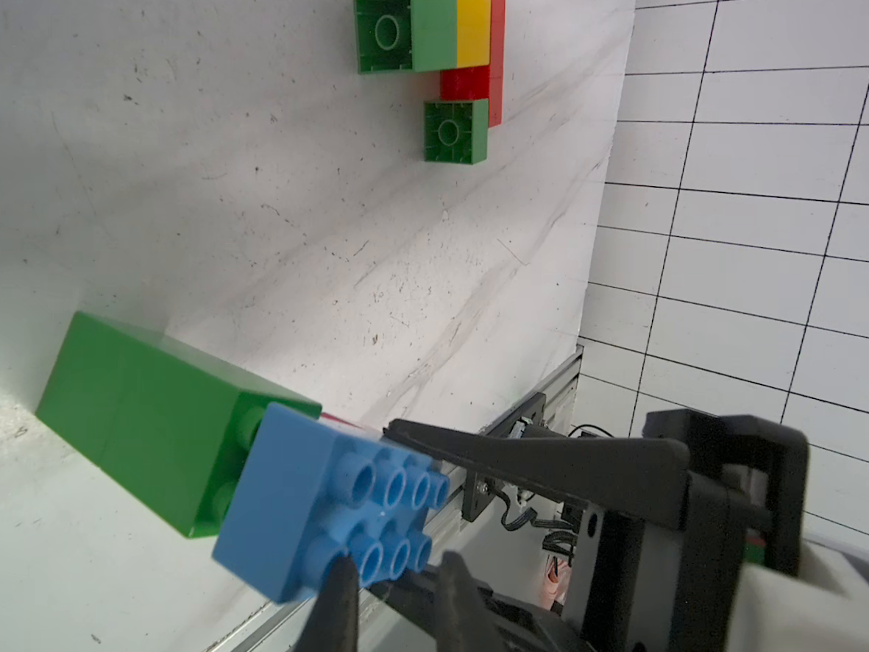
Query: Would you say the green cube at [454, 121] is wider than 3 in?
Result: No
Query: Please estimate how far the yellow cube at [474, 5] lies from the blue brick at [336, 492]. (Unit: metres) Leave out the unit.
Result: 0.235
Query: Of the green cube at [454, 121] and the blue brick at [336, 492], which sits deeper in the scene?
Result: green cube
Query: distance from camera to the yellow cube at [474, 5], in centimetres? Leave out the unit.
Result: 24.8
